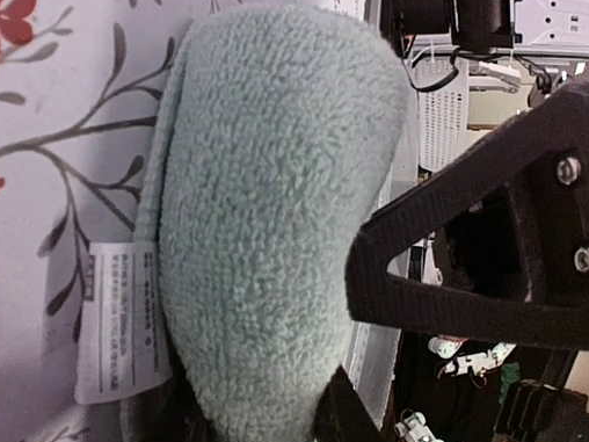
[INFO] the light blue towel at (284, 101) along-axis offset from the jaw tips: 0.4in
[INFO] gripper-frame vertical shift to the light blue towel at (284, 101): up by 2.6in
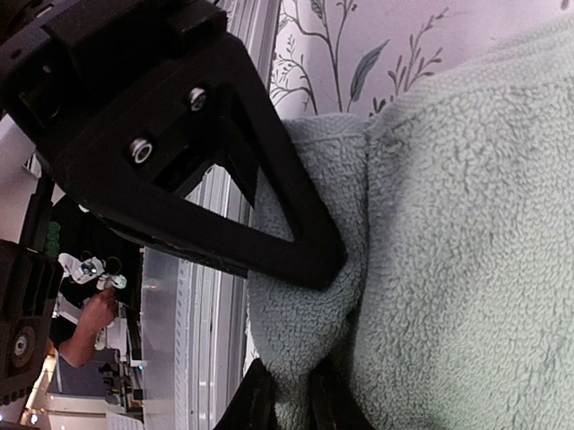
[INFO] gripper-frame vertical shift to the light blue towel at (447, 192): up by 2.6in
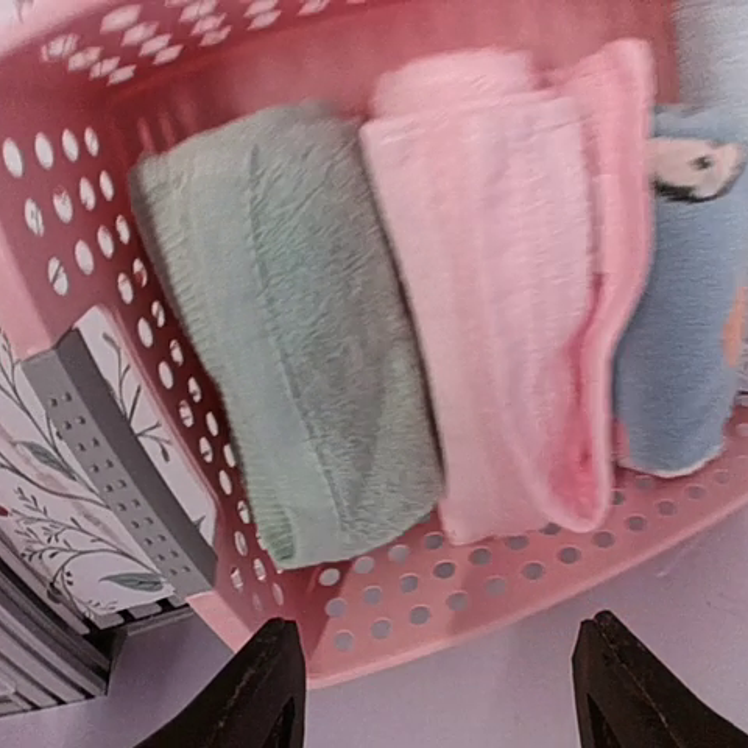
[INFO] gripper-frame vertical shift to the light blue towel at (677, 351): up by 0.9in
